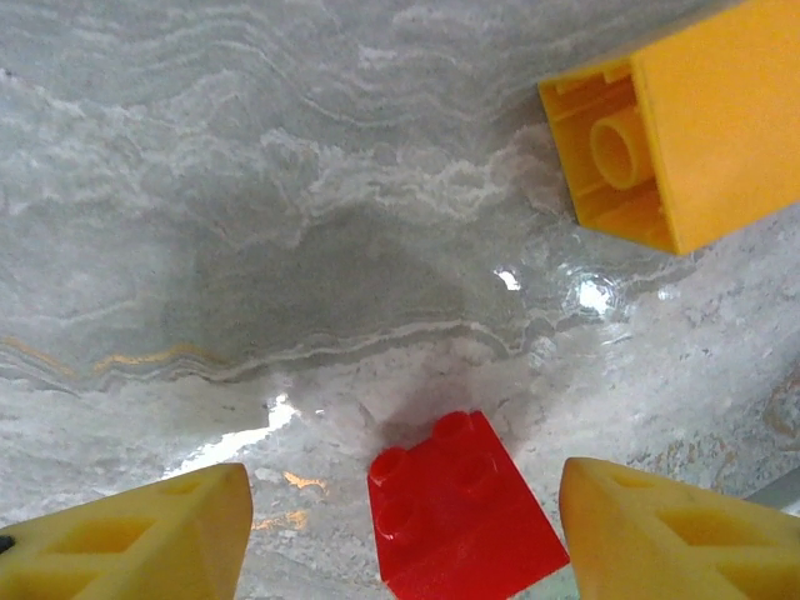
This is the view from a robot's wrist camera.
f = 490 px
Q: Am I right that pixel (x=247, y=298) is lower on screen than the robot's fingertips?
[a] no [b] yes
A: [a]
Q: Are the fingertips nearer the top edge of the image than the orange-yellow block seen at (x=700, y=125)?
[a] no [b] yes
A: [a]
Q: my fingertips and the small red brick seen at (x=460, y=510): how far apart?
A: 11 millimeters
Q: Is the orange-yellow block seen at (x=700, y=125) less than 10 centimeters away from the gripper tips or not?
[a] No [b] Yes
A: [b]
